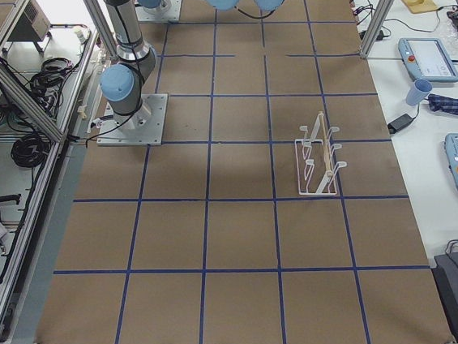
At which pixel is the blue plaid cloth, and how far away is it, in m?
(437, 102), 1.332 m
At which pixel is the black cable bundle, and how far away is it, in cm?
(30, 149), 199.7 cm
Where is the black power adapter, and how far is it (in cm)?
(393, 126), 128.1 cm
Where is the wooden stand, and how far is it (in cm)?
(419, 2), 171.9 cm
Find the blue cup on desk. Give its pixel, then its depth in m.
(419, 88), 1.295 m
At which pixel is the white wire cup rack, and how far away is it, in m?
(317, 169), 1.116 m
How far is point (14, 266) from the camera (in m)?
1.584
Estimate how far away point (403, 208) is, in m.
1.038
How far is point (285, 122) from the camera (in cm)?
122.5
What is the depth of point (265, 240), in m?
0.991
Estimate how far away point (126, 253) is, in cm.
97.5
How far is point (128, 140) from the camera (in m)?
1.177
